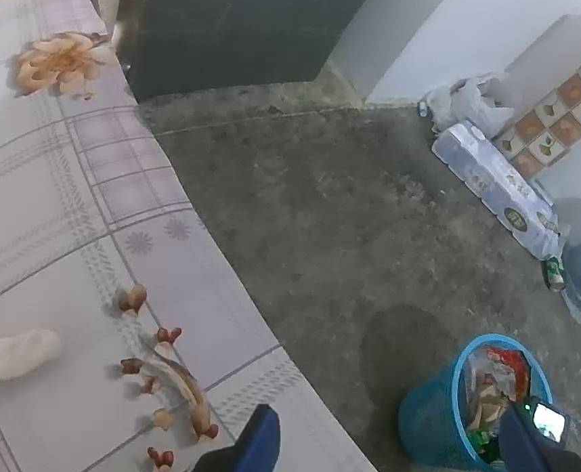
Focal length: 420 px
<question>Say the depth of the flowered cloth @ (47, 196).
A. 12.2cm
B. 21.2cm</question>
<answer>B</answer>
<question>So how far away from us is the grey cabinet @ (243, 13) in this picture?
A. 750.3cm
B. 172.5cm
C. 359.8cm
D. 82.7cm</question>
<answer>D</answer>
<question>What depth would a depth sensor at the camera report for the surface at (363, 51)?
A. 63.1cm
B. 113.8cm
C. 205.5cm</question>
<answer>B</answer>
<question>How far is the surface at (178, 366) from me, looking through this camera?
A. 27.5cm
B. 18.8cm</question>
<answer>B</answer>
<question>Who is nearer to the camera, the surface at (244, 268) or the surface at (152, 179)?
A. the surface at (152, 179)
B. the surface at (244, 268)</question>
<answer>A</answer>
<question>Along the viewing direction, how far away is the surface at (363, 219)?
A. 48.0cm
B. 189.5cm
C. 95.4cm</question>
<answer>C</answer>
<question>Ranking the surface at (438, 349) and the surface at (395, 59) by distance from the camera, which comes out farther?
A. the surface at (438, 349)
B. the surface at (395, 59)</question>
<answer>B</answer>
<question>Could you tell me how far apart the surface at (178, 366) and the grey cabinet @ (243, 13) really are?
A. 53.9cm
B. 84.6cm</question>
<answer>B</answer>
